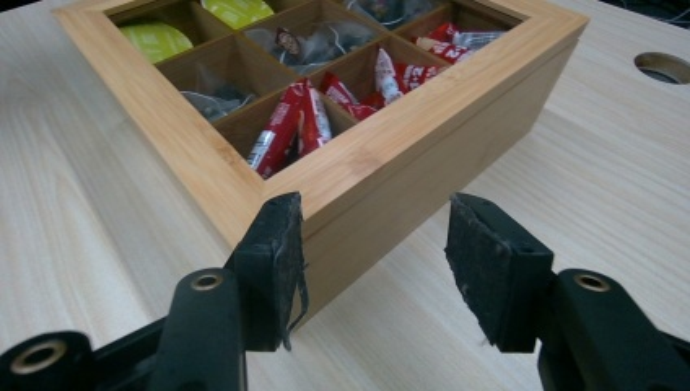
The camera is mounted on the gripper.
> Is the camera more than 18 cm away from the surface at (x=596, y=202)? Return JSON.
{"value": true}
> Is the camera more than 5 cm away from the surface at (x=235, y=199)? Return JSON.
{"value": true}
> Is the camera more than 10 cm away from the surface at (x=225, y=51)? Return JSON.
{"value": true}
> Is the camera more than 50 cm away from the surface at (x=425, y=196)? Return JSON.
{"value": false}
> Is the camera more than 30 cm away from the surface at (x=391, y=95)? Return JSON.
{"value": false}
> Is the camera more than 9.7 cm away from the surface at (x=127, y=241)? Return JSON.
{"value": true}
